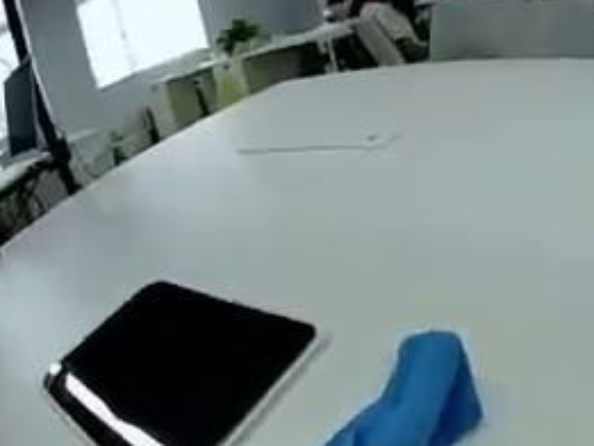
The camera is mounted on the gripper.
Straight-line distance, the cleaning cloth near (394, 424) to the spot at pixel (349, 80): 118.2 cm.
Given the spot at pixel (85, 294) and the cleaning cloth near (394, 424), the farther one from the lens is the spot at pixel (85, 294).
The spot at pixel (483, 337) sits 26.6 cm from the camera.
